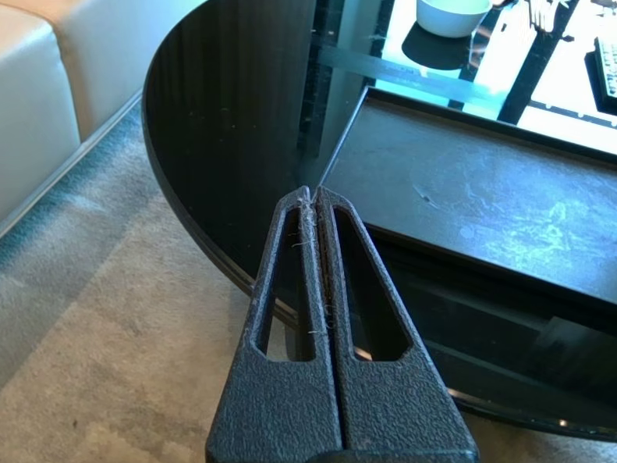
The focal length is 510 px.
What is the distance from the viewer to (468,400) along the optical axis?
40.5 cm

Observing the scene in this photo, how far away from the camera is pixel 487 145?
0.63 metres

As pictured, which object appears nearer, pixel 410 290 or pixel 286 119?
pixel 410 290

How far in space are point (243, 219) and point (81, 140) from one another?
2.247 ft

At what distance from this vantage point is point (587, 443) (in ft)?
2.79

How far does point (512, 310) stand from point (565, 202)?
0.17m

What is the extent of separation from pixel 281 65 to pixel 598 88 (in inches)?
18.50

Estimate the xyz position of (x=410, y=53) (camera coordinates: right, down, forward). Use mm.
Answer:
(156, -273, 796)

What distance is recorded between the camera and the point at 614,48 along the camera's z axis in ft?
2.75

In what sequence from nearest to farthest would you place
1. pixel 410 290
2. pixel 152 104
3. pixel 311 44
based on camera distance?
pixel 410 290
pixel 152 104
pixel 311 44

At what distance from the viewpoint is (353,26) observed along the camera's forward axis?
2.728 feet

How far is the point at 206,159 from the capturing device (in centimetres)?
55.4

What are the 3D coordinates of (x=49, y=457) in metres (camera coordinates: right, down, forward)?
(-0.390, 0.341, 0.732)

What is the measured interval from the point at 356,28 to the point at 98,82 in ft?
1.71

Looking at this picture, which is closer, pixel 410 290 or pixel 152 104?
pixel 410 290

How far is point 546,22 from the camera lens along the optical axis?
3.041 feet

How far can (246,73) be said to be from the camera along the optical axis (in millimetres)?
688

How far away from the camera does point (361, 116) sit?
642 millimetres

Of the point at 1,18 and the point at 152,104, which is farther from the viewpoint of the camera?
the point at 1,18

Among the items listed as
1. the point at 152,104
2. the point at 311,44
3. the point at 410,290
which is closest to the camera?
the point at 410,290

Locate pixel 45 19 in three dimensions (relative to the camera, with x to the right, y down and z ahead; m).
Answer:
(-0.444, -0.359, 0.825)

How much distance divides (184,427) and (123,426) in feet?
0.31

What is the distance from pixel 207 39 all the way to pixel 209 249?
0.40 metres
